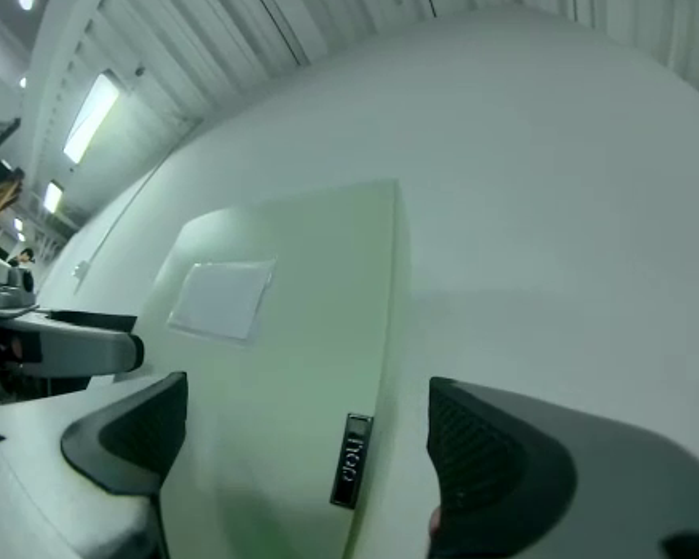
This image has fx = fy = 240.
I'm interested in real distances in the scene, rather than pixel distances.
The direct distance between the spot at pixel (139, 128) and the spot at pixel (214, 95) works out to 86.9 cm.
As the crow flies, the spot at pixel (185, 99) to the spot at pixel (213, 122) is 52.9 cm.
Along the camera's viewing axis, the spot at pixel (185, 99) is 116.7 cm out.
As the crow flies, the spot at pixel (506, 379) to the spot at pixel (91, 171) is 364.7 cm.
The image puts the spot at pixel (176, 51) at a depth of 86.7 cm.
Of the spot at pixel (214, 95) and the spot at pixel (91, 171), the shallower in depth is the spot at pixel (214, 95).
